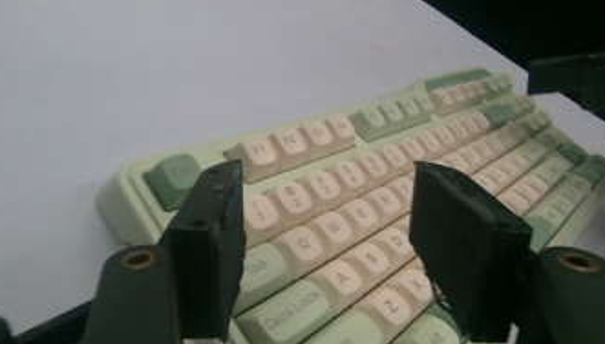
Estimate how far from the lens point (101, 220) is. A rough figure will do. 16 cm
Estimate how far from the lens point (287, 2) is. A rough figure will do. 42 cm
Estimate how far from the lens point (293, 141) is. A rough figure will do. 19 cm
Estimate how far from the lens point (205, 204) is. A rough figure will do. 8 cm
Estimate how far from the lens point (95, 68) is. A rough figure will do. 23 cm
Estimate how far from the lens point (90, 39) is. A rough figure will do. 25 cm
